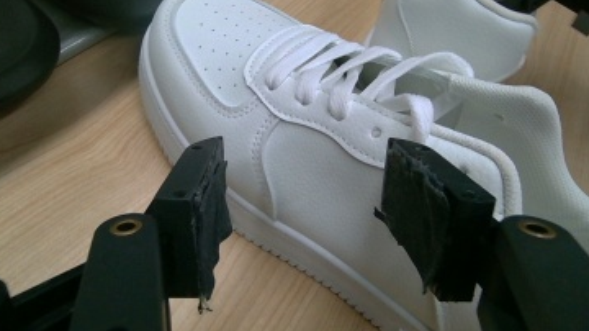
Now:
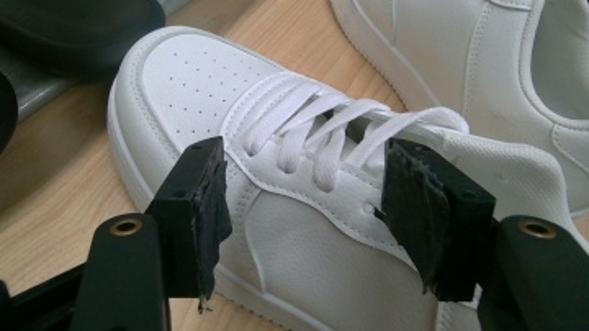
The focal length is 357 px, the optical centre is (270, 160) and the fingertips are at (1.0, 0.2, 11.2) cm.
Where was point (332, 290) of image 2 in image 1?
[338, 216]
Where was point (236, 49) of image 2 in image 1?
[261, 6]
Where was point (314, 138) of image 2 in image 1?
[331, 77]
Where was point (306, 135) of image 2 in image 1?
[323, 74]
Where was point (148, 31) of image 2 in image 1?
out of view
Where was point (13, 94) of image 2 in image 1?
[57, 35]
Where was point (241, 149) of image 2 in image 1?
[262, 84]
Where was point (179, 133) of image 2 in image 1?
[206, 71]
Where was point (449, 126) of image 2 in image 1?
[455, 72]
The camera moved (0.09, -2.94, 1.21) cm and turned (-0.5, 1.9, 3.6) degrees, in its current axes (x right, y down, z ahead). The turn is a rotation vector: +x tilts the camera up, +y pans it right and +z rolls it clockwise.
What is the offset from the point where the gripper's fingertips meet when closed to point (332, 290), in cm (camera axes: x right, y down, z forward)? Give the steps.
Match in image 1: (338, 216)
Lens distortion: small
With the camera's turn undone = (338, 216) rotated by (0.5, -1.9, -3.6) degrees = (329, 209)
Parallax in y = 209 − 290 = -81 px
Pixels from centre = 209 − 160 = 49 px
Depth = (focal length × move down − pixels from centre × move ahead) / parallax = (357 × (-2.94) − 49 × 1.21) / (-81) = (-1049.58 − 59.29) / (-81) = -1108.87 / (-81) = 13.7 cm
Right of the camera = (x − centre x) × depth / focal length = (332 − 270) × 13.7 / 357 = 2.4 cm
Down from the camera = (y − centre y) × depth / focal length = (290 − 160) × 13.7 / 357 = 5.0 cm
Offset = (right, down, depth) − fingertips = (2.4, 5.0, 13.7) − (1.0, 0.2, 11.2) = (1.4, 4.8, 2.5) cm
Between the fingers? no
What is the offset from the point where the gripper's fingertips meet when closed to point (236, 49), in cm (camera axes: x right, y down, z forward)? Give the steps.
Match in image 1: (261, 6)
Lens distortion: small
With the camera's turn undone = (261, 6) rotated by (0.5, -1.9, -3.6) degrees = (239, 3)
Parallax in y = 3 − 49 = -46 px
Pixels from centre = 3 − 160 = -157 px
Depth = (focal length × move down − pixels from centre × move ahead) / parallax = (357 × (-2.94) − (-157) × 1.21) / (-46) = (-1049.58 − (-189.97)) / (-46) = -859.61 / (-46) = 18.7 cm
Right of the camera = (x − centre x) × depth / focal length = (236 − 270) × 18.7 / 357 = -1.8 cm
Down from the camera = (y − centre y) × depth / focal length = (49 − 160) × 18.7 / 357 = -5.8 cm
Offset = (right, down, depth) − fingertips = (-1.8, -5.8, 18.7) − (1.0, 0.2, 11.2) = (-2.8, -6.0, 7.5) cm
Between the fingers? no
